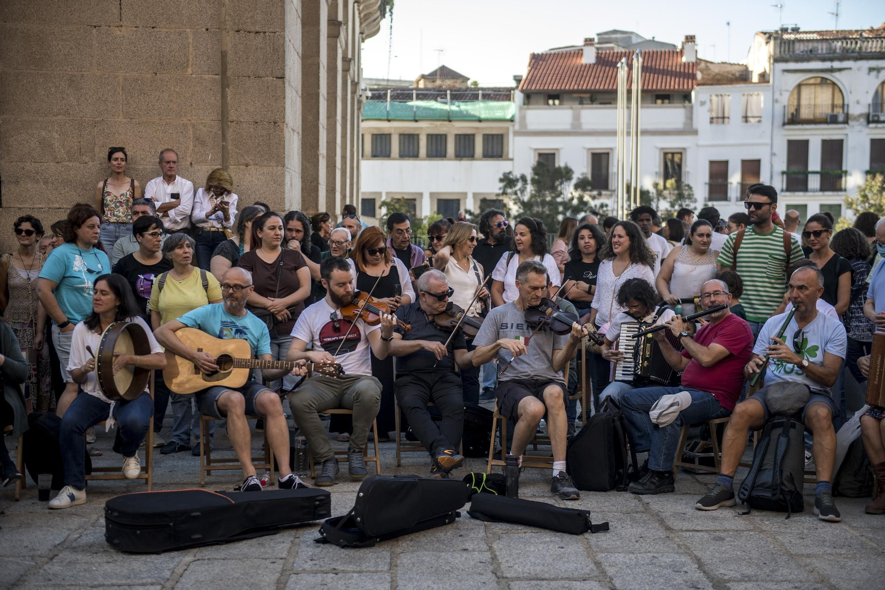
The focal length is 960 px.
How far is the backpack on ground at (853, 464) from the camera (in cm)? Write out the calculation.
Edges: (859, 436), (859, 497)
True size ≈ 38.3 cm
Apparent size = 497 - 436 = 61 px
Depth = focal length × true size / apparent size = 960 × 38.3 / 61 = 602.8 cm
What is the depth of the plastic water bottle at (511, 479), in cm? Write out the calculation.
Edges: (512, 455), (512, 497)
True size ≈ 25.5 cm
Apparent size = 497 - 455 = 42 px
Depth = focal length × true size / apparent size = 960 × 25.5 / 42 = 582.9 cm
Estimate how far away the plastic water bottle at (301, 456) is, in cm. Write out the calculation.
Edges: (300, 436), (302, 476)
True size ≈ 27.5 cm
Apparent size = √((302 - 300)² + (476 - 436)²) = 40 px
Depth = focal length × true size / apparent size = 960 × 27.5 / 40 = 660.0 cm
